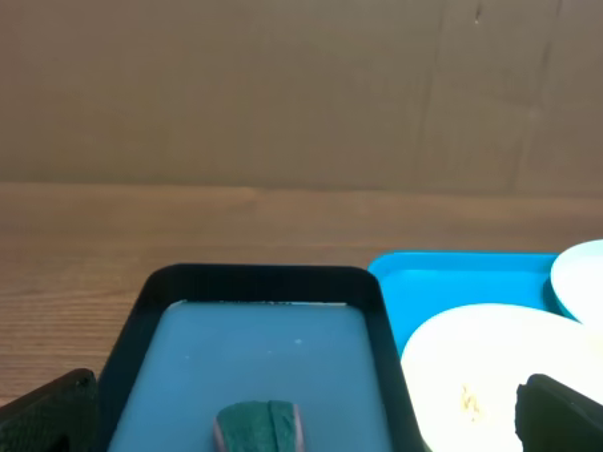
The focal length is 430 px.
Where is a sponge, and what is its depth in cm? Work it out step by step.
Location: (258, 439)
Opposite edges: (217, 439), (297, 439)
Apparent size = 297 - 217 = 80 px
Actual size: about 4.5 cm
Distance = focal length * actual size / apparent size = 430 * 4.5 / 80 = 24.2 cm
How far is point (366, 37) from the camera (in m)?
0.539
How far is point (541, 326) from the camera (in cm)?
34.8
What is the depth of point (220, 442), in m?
0.245
